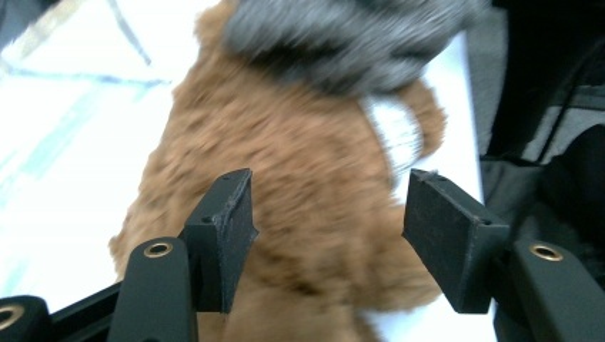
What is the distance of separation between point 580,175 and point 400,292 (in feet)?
0.802

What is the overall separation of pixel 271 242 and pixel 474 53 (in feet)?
5.047

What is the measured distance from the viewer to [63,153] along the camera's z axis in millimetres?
285

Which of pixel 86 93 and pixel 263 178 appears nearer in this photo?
pixel 263 178

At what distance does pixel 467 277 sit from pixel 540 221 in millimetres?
286

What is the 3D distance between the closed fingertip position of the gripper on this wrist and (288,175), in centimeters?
4.0

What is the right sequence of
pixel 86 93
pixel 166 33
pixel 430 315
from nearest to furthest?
1. pixel 430 315
2. pixel 86 93
3. pixel 166 33

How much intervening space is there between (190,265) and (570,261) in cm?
7.7

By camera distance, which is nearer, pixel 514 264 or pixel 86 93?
pixel 514 264

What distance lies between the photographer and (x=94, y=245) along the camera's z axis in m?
0.233

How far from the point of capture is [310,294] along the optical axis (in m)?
0.140

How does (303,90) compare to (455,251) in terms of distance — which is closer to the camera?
(455,251)

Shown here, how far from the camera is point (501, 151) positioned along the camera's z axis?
50.2 centimetres

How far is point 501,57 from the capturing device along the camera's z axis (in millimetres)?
1312

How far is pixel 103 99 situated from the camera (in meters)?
0.321

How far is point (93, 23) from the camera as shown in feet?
1.317

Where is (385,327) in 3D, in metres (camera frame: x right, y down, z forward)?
(0.051, 0.095, 0.188)

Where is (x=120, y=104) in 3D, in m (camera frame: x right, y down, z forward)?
(-0.186, -0.068, 0.314)

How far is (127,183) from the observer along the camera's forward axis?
0.262m

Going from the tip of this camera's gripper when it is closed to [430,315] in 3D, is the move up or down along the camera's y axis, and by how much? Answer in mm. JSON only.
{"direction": "down", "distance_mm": 82}

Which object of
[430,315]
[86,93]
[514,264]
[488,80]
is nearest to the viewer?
[514,264]

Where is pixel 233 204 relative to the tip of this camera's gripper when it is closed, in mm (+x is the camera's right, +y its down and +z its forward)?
(-28, 1, -32)

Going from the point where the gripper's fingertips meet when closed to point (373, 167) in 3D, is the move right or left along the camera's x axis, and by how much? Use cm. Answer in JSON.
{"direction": "right", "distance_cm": 2.6}

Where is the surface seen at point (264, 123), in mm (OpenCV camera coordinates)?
(-20, -25, 161)

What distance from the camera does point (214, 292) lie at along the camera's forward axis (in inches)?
2.87

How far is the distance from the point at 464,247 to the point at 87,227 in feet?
0.883

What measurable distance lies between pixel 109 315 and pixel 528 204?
0.387 meters
